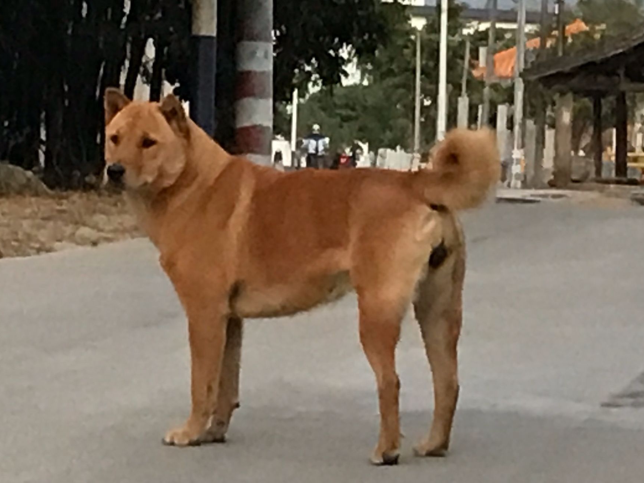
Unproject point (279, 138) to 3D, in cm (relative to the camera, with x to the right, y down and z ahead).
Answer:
(-184, -450, 6908)

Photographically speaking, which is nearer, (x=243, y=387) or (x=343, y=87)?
(x=243, y=387)

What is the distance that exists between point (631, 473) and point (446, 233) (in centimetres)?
101

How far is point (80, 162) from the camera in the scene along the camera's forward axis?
20.6 metres

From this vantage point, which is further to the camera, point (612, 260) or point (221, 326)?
point (612, 260)

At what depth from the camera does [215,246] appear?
5.66 metres

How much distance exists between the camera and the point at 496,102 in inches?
2631

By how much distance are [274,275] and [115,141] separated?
2.44ft

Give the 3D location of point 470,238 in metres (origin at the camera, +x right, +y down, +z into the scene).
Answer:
(1.48, -0.03, 15.72)

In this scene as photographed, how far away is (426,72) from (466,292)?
189ft

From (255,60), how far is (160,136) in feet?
26.0

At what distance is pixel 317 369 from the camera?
24.4ft

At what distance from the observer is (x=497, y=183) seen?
17.4 ft

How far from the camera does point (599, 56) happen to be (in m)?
33.6

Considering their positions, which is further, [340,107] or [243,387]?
[340,107]

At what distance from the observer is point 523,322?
30.5 ft

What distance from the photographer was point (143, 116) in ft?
18.7

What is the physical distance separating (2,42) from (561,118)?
2135cm

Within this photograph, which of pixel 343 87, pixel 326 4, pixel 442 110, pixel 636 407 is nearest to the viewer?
pixel 636 407

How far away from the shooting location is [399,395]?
6.27 m

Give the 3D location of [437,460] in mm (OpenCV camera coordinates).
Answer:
(399, 757, 5458)

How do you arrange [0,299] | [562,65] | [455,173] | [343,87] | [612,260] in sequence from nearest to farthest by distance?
[455,173]
[0,299]
[612,260]
[562,65]
[343,87]

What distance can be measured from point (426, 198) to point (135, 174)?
1.06 meters
